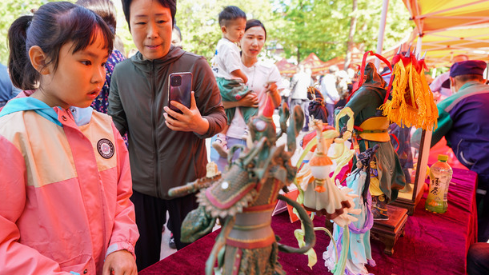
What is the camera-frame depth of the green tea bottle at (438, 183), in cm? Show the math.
Opposite edges: (442, 154), (435, 212)
Actual span across the line of sight ≈ 36.1 cm
Span in pixels = √((442 - 435)² + (212 - 154)²) = 58 px
Focal length ≈ 300 px
Depth = focal length × actual span / span in pixels = 300 × 36.1 / 58 = 186.7 cm
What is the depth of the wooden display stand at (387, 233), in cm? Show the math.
Opposite edges: (399, 207), (386, 253)
Actual span across the line of sight ≈ 22.3 cm
Span in pixels = √((399 - 386)² + (253 - 207)²) = 48 px
Depth = focal length × actual span / span in pixels = 300 × 22.3 / 48 = 139.4 cm
